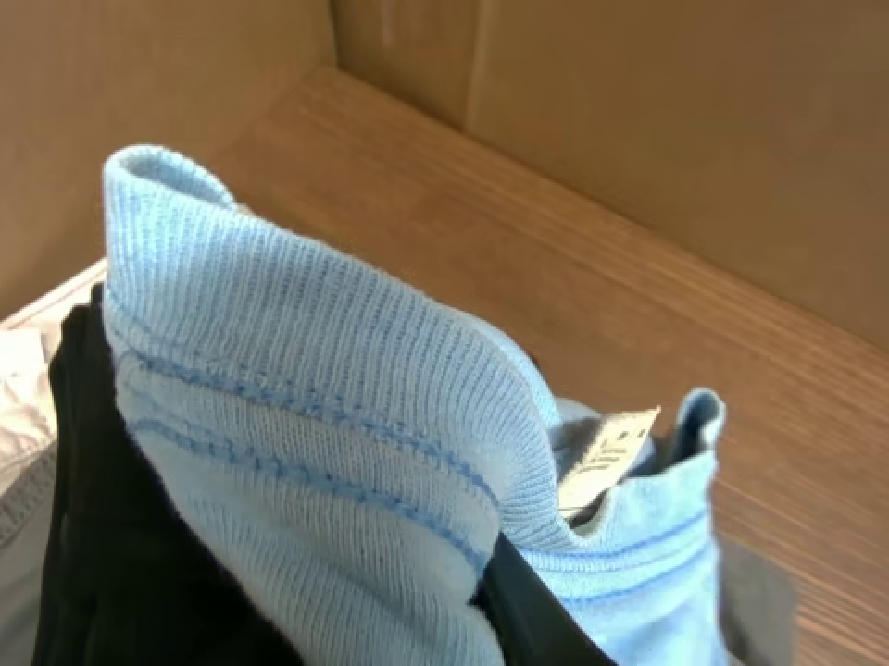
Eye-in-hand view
Relative to where the jaws point in the wrist view, the ribbed blue cloth at column 343, row 417 is 0.030 m up.
In this image, the depth of the ribbed blue cloth at column 343, row 417 is roughly 0.074 m.
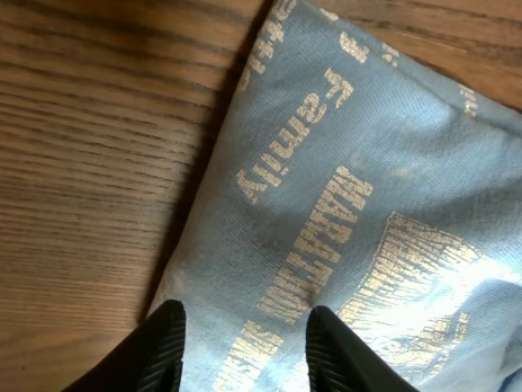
Relative to where the jaws point in the wrist view, the blue cloth at column 401, row 205 is 0.019 m up.
In this image, the depth of the blue cloth at column 401, row 205 is roughly 0.112 m.
